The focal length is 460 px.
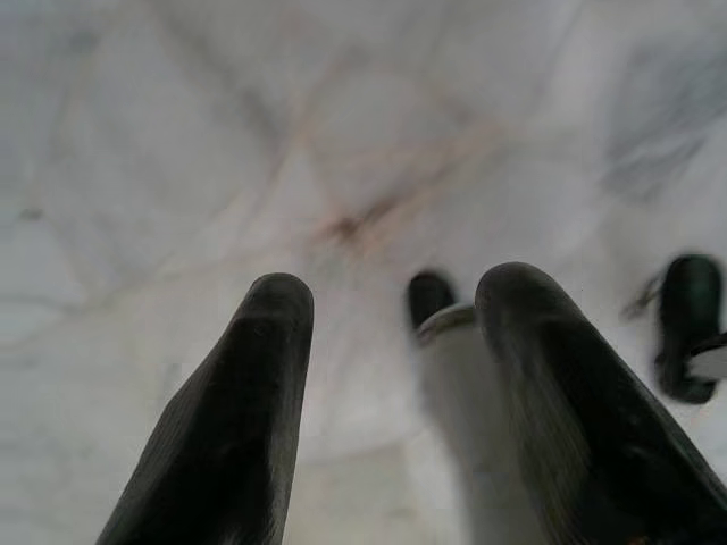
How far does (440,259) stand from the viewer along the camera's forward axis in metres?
0.631

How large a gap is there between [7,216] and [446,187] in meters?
0.745

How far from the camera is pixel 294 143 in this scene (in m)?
0.639

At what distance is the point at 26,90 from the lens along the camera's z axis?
844 millimetres

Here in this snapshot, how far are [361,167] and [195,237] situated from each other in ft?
0.852

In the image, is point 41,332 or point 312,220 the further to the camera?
point 41,332

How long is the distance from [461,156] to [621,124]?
21.2 centimetres

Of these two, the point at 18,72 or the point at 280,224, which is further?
the point at 18,72

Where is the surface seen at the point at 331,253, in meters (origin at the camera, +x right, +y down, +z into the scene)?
(-0.050, -0.024, 0.644)

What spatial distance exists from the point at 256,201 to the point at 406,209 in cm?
21.0

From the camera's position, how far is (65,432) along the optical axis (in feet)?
2.623

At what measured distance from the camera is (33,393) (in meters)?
0.802

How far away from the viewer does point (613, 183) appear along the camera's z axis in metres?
0.608

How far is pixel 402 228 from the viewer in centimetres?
63.3

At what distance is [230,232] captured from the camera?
2.155ft

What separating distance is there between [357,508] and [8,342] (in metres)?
0.658

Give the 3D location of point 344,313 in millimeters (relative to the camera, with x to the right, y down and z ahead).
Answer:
(-31, 60, 648)

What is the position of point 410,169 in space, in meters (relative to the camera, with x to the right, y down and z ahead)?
(0.059, -0.138, 0.627)

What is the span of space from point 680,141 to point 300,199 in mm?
509

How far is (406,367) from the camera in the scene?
64.4 cm
